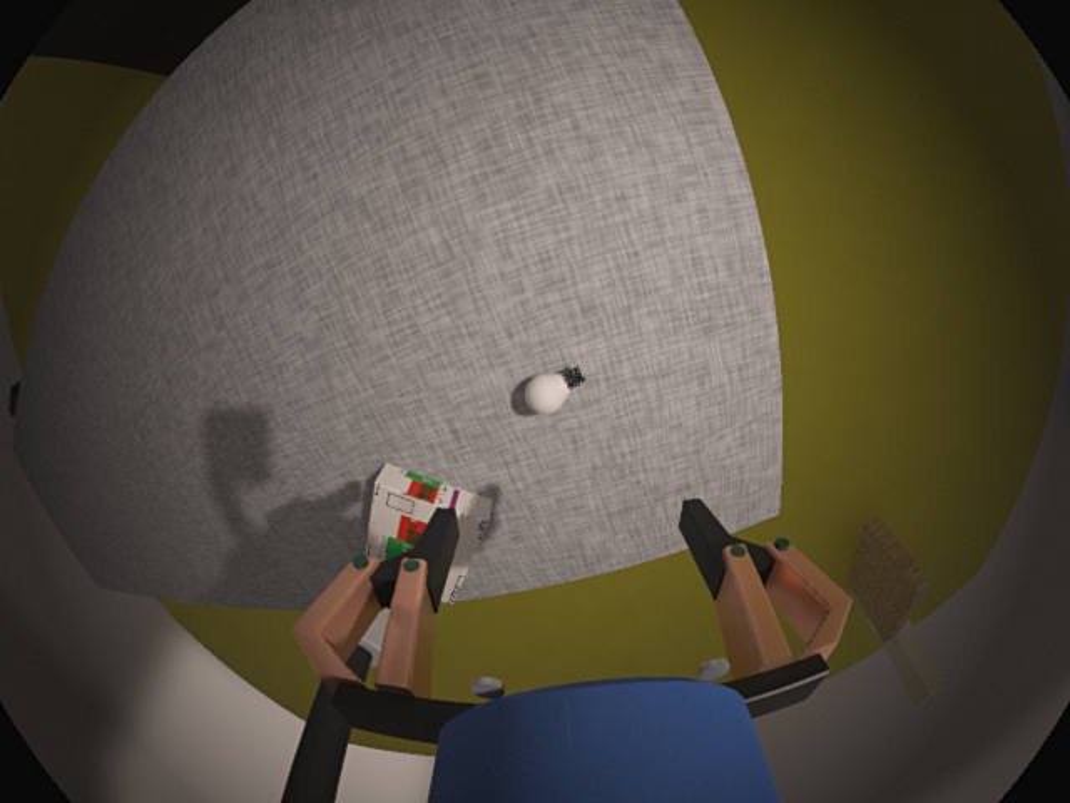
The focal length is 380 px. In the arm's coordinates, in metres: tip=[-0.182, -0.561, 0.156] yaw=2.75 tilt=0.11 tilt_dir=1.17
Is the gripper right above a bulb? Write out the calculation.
Bulb: pixel (552, 390)
Spot straight below the gripper: (557, 393)
Offset right in the picture ~ -0.003 m
Offset up in the picture ~ 0.003 m
Picture right, in the arm's axes = (cos(yaw), sin(yaw)) = (cos(2.75), sin(2.75)) = (-0.924, 0.382)
Picture up, in the arm's axes = (-sin(yaw), cos(yaw)) = (-0.382, -0.924)
Move = offset right * picture right + offset up * picture up = -0.003 * (-0.924, 0.382) + 0.003 * (-0.382, -0.924) = (0.002, -0.004) m
Goal = tip + move = (-0.182, -0.561) + (0.002, -0.004) = (-0.180, -0.565) m
Length of the move = sqrt(0.002**2 + (-0.004)**2) = 0.004 m
Lined up (within 0.02 m)? 0.004 < 0.02, so yes
